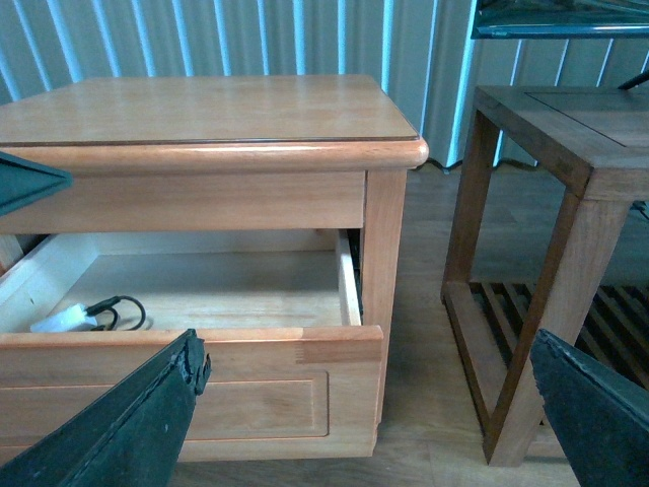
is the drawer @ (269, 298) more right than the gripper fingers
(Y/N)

N

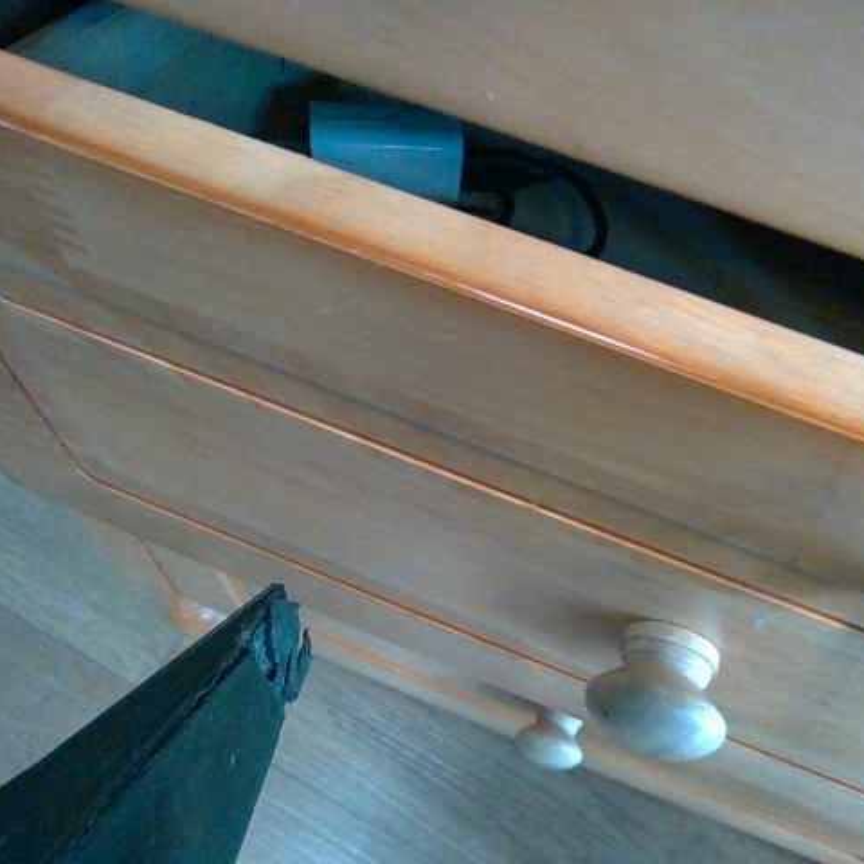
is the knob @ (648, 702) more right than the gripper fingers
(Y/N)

Y

